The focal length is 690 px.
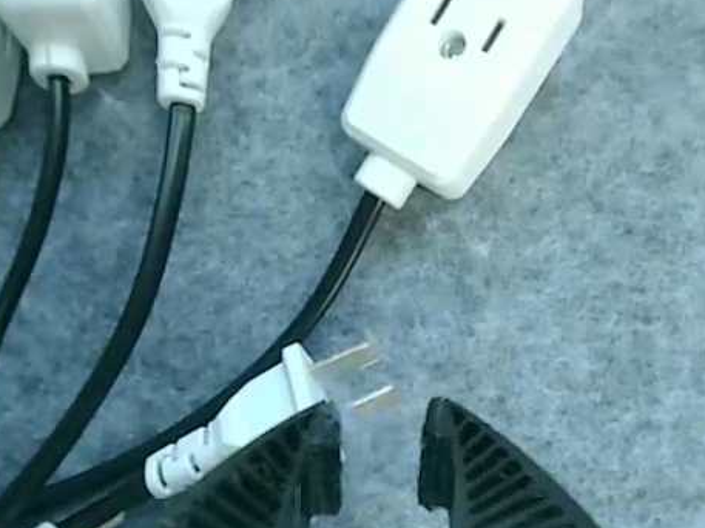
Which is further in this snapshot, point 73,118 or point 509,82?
point 73,118

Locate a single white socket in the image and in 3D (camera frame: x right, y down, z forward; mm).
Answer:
(466, 59), at (21, -38, 131)

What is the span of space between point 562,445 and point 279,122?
91 mm

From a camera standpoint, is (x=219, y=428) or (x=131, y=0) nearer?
(x=219, y=428)

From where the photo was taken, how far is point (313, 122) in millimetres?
154

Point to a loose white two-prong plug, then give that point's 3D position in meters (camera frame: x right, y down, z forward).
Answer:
(287, 396), at (-0.012, 0.024, 0.127)

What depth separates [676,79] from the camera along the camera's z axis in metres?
0.150

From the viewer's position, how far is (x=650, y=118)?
0.149 meters

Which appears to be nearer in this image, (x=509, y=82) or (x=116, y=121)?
(x=509, y=82)

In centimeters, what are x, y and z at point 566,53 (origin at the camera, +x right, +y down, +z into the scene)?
(4.7, -4.6, 15.3)

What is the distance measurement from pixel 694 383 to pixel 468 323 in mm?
48

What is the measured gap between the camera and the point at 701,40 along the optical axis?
5.96 inches

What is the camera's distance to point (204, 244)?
150 mm

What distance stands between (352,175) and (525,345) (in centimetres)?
5.1

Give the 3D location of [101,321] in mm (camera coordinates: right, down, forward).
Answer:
(-52, 12, 149)

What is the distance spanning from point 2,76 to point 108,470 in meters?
0.083

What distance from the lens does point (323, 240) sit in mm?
149

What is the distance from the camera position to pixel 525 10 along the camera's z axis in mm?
129

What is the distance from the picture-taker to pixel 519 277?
5.69 inches
